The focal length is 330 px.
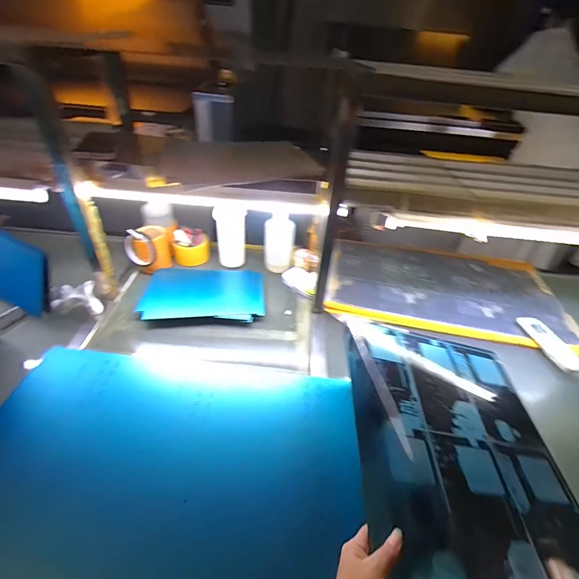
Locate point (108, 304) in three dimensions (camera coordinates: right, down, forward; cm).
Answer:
(-40.2, 3.2, 74.1)

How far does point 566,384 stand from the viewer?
0.694m

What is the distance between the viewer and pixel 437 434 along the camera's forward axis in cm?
51.9

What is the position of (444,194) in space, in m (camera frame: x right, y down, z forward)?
(0.299, -0.182, 0.644)

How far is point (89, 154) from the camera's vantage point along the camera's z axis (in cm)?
63.1

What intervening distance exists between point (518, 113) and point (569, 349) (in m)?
1.257

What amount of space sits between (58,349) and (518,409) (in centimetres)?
84.5

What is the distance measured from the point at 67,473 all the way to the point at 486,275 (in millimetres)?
1083

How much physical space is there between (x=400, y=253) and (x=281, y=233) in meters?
0.415

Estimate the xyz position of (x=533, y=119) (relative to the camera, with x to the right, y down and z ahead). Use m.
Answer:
(1.076, -0.749, 1.472)

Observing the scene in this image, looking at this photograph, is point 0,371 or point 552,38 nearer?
point 0,371

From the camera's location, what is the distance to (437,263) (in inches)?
39.96

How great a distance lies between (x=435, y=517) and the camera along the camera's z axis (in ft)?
1.441

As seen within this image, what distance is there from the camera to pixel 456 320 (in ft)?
2.703

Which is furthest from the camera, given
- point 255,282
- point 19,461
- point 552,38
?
point 552,38

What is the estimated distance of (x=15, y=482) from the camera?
1.572ft

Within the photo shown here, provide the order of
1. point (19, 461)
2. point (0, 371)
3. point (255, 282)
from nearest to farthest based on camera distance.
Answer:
point (19, 461) < point (0, 371) < point (255, 282)

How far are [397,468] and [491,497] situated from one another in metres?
0.139

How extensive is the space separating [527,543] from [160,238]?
0.879 metres

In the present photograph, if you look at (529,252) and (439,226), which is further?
(529,252)

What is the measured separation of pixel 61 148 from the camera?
615mm

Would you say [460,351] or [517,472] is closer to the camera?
[517,472]

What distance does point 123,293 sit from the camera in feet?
2.540
